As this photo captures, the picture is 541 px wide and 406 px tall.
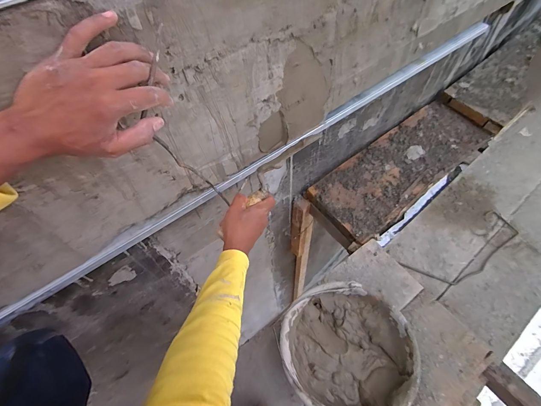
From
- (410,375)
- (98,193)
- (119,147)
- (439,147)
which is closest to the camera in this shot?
(119,147)

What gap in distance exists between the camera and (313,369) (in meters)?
0.573

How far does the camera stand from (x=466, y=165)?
100.2 cm

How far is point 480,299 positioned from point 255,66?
815 mm

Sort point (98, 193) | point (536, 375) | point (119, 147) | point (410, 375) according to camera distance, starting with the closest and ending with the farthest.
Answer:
point (119, 147) < point (98, 193) < point (410, 375) < point (536, 375)

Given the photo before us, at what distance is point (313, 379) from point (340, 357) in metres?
0.068

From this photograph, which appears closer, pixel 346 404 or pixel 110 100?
pixel 110 100

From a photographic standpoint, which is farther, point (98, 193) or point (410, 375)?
point (410, 375)

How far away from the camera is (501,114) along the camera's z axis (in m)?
1.037

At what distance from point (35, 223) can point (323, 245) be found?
1511 mm

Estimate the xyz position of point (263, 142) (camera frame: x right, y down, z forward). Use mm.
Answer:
(-16, -130, 615)

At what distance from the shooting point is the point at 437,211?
909 mm

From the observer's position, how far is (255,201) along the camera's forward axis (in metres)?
0.553

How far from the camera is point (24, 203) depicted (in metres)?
0.392

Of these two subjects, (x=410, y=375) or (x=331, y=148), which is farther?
(x=331, y=148)

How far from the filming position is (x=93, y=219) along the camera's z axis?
48.5 centimetres

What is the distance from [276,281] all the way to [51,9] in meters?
1.522

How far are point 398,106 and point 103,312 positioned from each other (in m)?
1.133

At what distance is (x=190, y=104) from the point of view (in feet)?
1.473

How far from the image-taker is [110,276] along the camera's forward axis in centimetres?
67.7

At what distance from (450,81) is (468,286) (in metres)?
0.828

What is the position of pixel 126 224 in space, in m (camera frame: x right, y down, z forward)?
(-0.271, 0.040, 0.537)

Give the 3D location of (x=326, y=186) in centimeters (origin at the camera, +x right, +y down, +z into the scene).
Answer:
(19.0, -5.6, 96.4)
